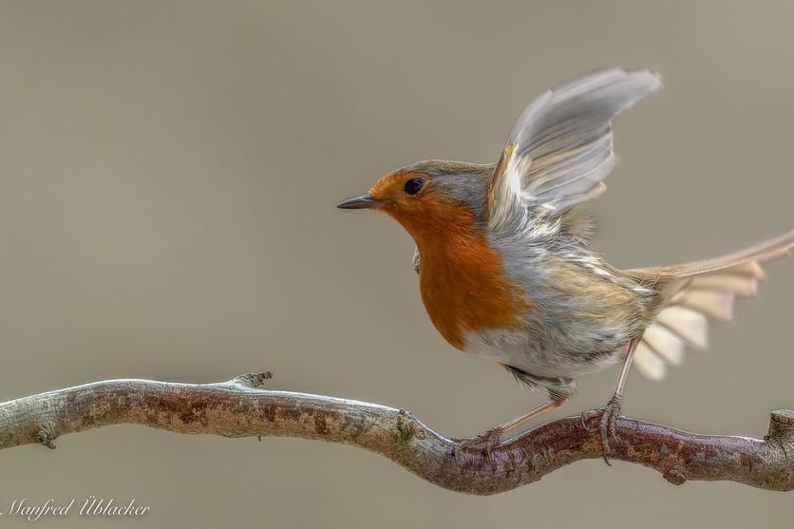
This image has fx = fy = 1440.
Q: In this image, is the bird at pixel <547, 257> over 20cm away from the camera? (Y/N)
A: Y
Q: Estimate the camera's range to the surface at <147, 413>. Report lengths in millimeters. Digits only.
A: 356
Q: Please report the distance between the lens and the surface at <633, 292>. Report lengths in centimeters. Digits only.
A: 39.6
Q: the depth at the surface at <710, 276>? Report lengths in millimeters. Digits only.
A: 408
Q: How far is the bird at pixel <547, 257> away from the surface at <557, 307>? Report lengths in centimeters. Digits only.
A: 1.4
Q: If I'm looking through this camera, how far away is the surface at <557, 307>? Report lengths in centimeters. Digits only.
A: 37.5
